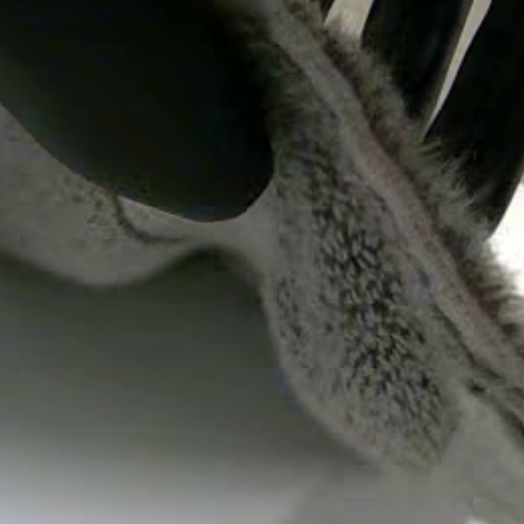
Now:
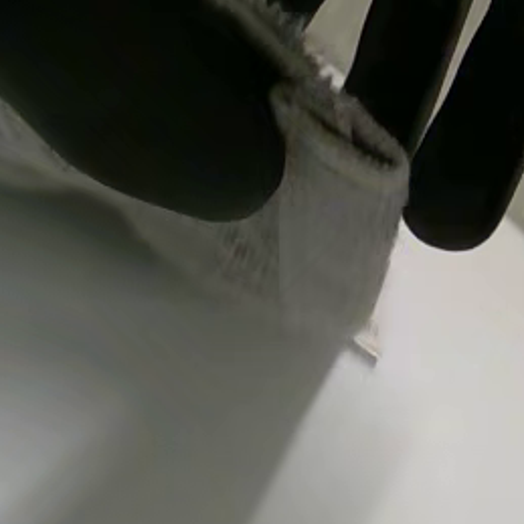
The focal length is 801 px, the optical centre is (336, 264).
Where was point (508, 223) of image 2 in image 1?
out of view
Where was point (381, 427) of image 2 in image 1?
out of view
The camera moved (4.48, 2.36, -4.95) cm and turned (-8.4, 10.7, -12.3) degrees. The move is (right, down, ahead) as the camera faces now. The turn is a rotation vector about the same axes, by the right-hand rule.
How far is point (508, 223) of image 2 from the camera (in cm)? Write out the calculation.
Same point in image 1: out of view, so can't triangulate
Depth ≈ 68.9 cm
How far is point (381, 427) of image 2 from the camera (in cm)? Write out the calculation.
Same point in image 1: out of view, so can't triangulate
Depth ≈ 37.8 cm
